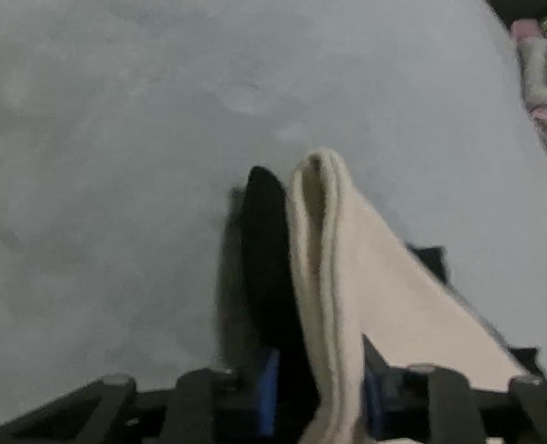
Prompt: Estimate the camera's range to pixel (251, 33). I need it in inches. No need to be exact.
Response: 9

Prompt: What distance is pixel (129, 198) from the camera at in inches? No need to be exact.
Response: 6

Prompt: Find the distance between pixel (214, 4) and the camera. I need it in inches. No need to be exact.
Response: 9

